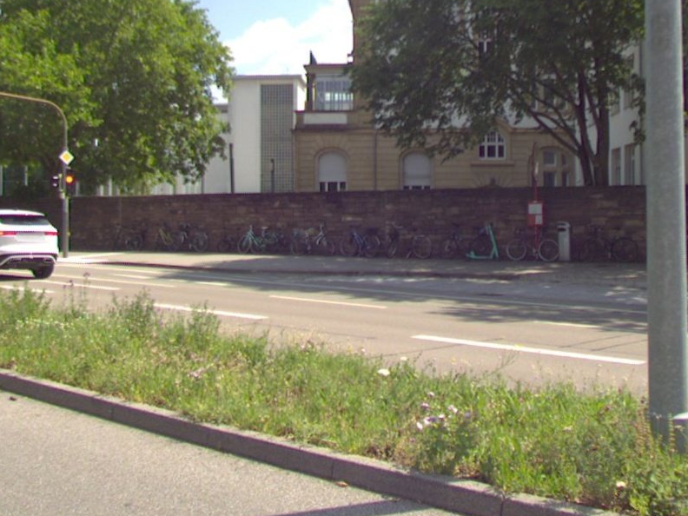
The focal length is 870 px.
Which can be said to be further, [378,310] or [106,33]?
[106,33]

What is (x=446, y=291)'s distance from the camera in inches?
812

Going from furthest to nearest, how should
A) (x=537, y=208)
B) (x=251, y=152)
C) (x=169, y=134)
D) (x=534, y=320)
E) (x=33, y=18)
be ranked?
(x=251, y=152), (x=169, y=134), (x=33, y=18), (x=537, y=208), (x=534, y=320)

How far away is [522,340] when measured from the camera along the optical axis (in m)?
10.9

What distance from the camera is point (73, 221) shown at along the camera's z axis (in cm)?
3848

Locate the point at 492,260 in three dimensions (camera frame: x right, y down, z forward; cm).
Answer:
(453, 4, 2658)

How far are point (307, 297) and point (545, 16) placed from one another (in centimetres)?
954

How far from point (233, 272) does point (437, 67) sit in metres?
8.45

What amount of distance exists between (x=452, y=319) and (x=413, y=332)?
2199mm

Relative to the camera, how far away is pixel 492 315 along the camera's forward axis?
47.3ft

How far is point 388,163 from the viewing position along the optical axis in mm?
46957

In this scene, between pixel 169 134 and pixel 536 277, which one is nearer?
pixel 536 277

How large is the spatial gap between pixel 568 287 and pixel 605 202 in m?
5.81

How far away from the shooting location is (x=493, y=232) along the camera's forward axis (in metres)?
26.8

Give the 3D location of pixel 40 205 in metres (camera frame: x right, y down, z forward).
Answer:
(-14.01, -2.39, 39.79)

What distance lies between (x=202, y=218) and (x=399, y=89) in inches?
473

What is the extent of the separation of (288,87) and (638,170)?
1693 inches

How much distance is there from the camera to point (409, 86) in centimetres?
2497

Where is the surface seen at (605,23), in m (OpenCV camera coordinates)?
(6.88, -6.00, 22.54)

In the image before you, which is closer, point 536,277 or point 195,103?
point 536,277

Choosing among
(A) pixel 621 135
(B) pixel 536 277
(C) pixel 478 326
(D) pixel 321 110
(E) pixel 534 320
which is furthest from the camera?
(D) pixel 321 110

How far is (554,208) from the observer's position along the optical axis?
87.4 ft

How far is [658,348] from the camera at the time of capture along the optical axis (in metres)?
10.3
